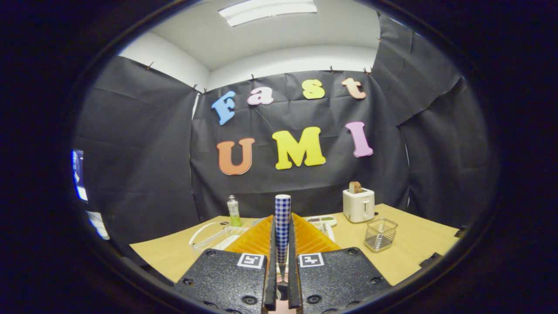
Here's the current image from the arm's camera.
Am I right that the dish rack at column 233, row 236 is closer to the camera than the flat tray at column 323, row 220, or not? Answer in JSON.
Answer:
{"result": true}
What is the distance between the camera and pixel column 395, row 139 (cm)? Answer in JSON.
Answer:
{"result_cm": 84}
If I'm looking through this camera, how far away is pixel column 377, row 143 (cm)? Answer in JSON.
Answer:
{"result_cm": 87}
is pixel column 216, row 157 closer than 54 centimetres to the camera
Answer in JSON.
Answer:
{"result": false}
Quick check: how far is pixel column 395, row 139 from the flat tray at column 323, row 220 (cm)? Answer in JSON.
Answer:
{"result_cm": 90}
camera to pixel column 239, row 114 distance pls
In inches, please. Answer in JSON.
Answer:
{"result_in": 42}
